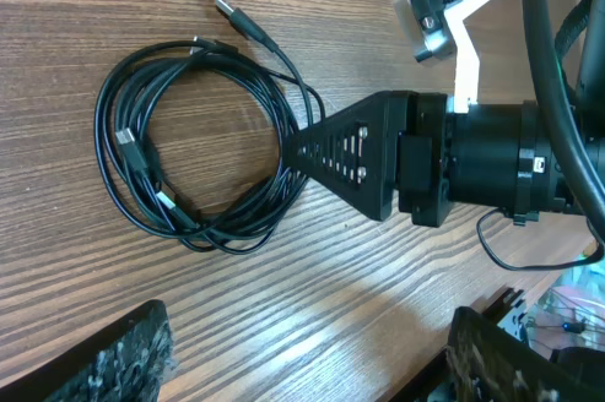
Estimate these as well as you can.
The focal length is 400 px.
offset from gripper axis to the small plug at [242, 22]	4.8 cm to the left / 5.1 cm up
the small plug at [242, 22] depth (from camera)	26.4 cm
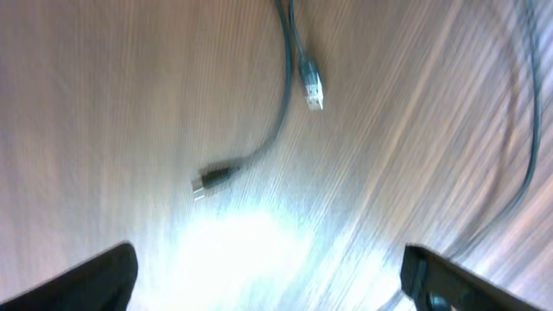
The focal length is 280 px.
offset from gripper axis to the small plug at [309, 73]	2.6 cm to the right / 4.0 cm up
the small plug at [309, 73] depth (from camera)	20.6 cm
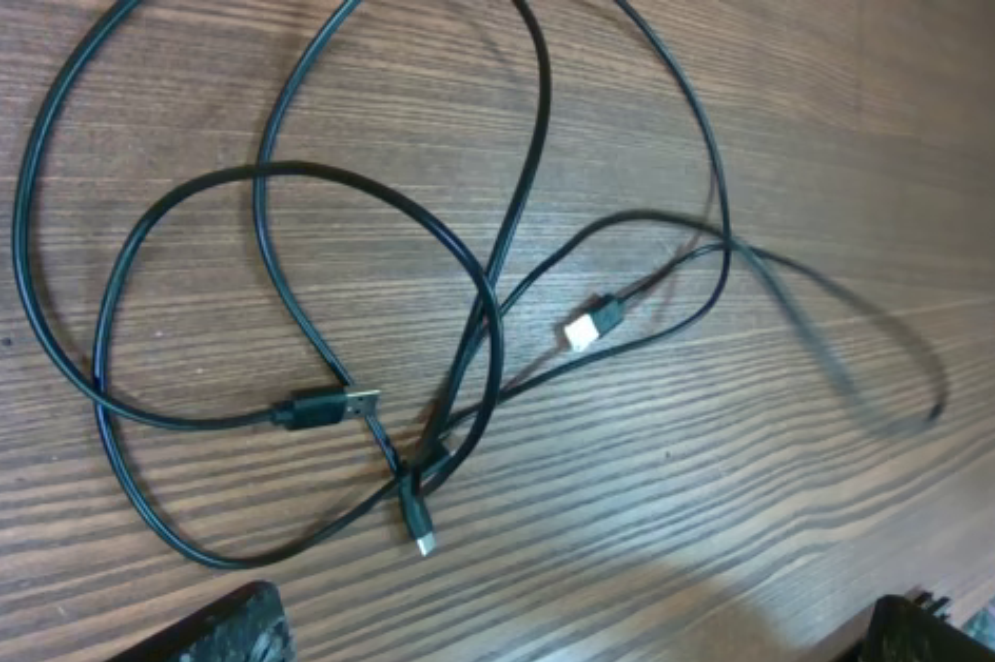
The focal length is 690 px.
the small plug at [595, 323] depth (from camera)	29.8 cm
